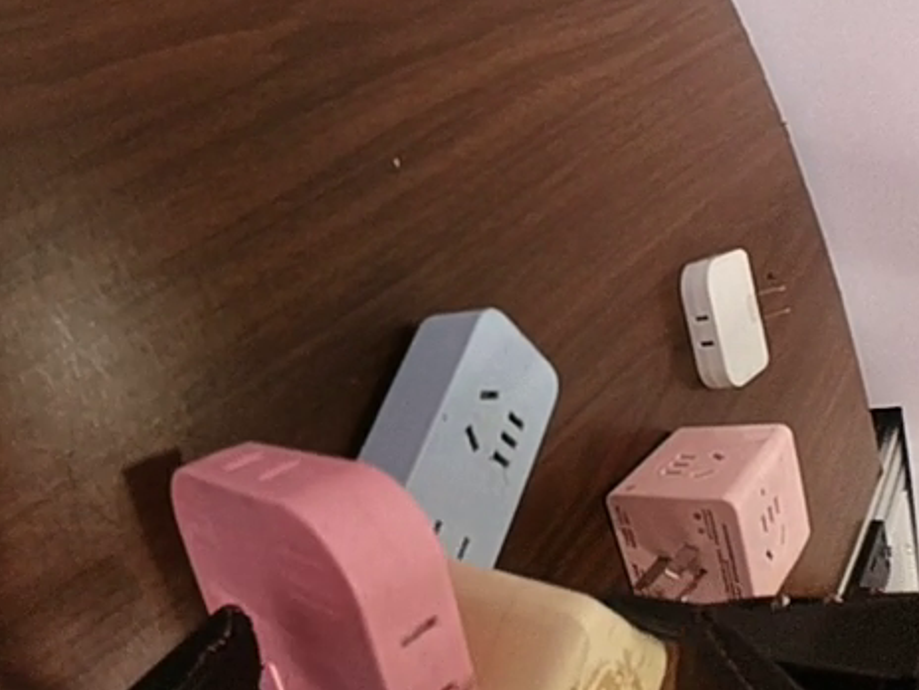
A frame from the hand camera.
Assuming identical actual sizes, which would cover more pixels: the pink cube adapter at column 309, row 540 or the small white adapter at column 717, row 286?
the pink cube adapter
If the small white adapter at column 717, row 286 tows the pink cube adapter at column 309, row 540 behind it, which way is the pair heading in the image, right or left?
right
Suppose the small white adapter at column 717, row 286 and the pink cube adapter at column 309, row 540 were aligned directly in front of the lens, one behind the other. Which would be hidden, the pink cube adapter at column 309, row 540 or the small white adapter at column 717, row 286?
the small white adapter
Would tapping the small white adapter at column 717, row 286 from the left move it closer to the middle of the image?
no
Is the pink cube adapter at column 309, row 540 lost if only the left half of the frame is kept?
no
If y counts upward from the bottom of the image, does max(y of the pink cube adapter at column 309, row 540, y of the small white adapter at column 717, row 286) equal the y of the pink cube adapter at column 309, row 540?
no
